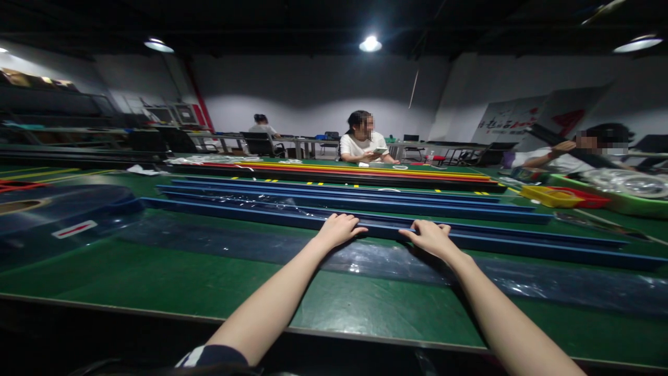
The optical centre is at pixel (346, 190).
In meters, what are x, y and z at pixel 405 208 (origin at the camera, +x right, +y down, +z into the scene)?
(0.187, 0.077, 0.527)

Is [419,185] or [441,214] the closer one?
[441,214]

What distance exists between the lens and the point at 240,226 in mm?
428

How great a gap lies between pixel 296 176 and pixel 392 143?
10.774ft

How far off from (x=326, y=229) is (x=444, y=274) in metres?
0.25

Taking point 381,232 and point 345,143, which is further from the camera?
point 345,143

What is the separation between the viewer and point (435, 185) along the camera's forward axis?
812mm

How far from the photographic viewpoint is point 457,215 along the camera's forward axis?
20.04 inches

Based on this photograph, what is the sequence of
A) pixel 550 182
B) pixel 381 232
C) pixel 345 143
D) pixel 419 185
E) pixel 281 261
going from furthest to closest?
pixel 345 143
pixel 550 182
pixel 419 185
pixel 381 232
pixel 281 261

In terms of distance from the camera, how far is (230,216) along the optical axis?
443 millimetres

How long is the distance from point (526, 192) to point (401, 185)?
526mm

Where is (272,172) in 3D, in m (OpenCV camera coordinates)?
(-0.390, -0.119, 0.874)

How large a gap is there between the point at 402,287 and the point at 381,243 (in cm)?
12.2

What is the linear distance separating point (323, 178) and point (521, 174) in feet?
3.79

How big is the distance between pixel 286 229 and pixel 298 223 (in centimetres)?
3.9

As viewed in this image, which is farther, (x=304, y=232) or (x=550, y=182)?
(x=550, y=182)

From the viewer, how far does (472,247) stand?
0.38 meters

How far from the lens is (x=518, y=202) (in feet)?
2.26

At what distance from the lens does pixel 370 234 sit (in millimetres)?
411

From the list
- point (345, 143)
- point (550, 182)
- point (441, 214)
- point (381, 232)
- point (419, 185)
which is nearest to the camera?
point (381, 232)

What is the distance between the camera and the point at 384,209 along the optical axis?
1.740ft

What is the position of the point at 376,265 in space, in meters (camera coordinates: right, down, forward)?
(0.058, 0.196, 0.323)

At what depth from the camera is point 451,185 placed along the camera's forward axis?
811 mm
